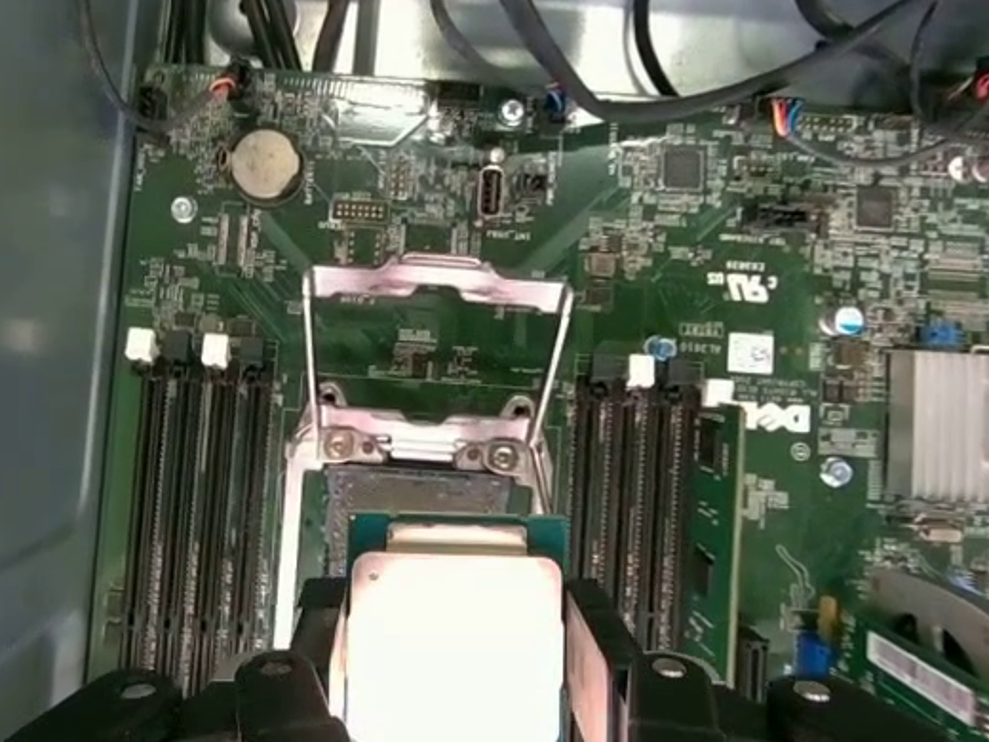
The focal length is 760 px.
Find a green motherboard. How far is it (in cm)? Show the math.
Position in the image: (746, 280)
Edge pixels: (115, 379), (887, 379)
Apparent size = 887 - 115 = 772 px
True size ~ 22.5 cm
Distance from the camera = focal length * true size / apparent size = 760 * 22.5 / 772 = 22.2 cm
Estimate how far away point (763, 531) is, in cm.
21.7
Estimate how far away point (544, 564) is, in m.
0.149
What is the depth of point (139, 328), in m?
0.219
